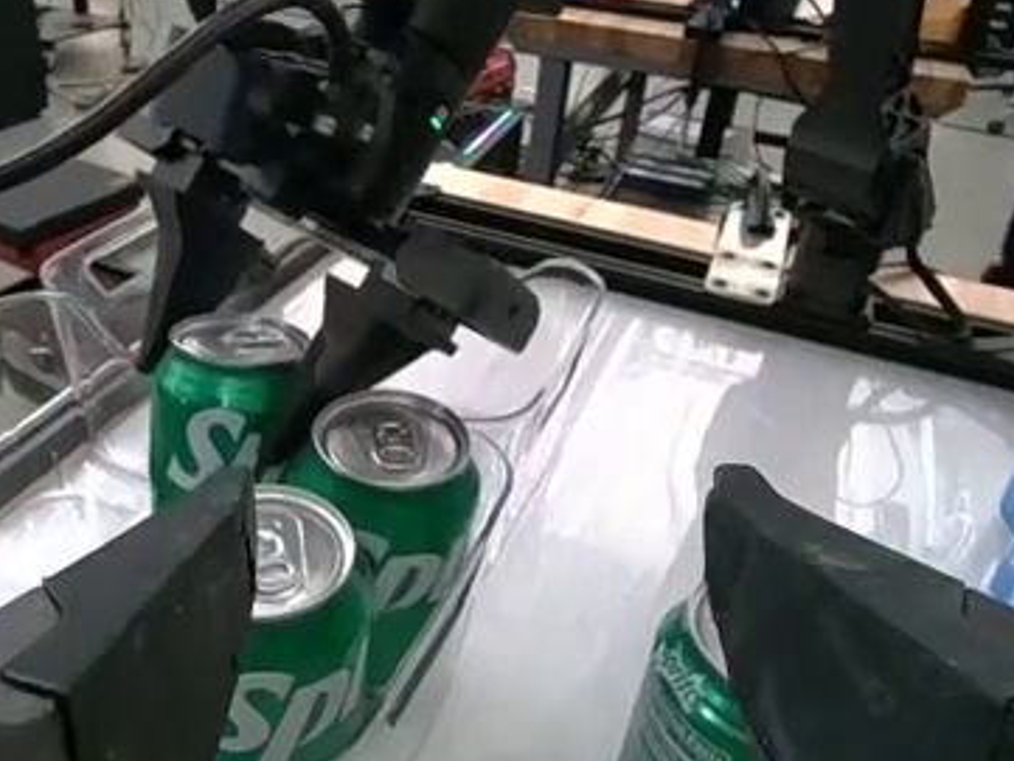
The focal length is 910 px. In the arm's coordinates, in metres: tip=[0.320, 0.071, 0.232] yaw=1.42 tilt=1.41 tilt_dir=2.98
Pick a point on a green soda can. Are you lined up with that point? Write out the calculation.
Green soda can: pixel (299, 706)
Spot straight below the gripper: below the picture
Offset right in the picture ≈ -0.031 m
Offset up in the picture ≈ 0.086 m
Picture right, in the arm's axes = (cos(yaw), sin(yaw)) = (cos(1.42), sin(1.42)) = (0.150, 0.989)
Picture up, in the arm's axes = (-sin(yaw), cos(yaw)) = (-0.989, 0.150)
Move = offset right × picture right + offset up × picture up = -0.031 × (0.150, 0.989) + 0.086 × (-0.989, 0.150) = (-0.090, -0.018) m
New position = tip + move = (0.320, 0.071) + (-0.090, -0.018) = (0.230, 0.053) m
Distance to move = √((-0.090)² + (-0.018)²) = 0.092 m
Lined up (within 0.02 m)? 0.092 ≥ 0.02, so no
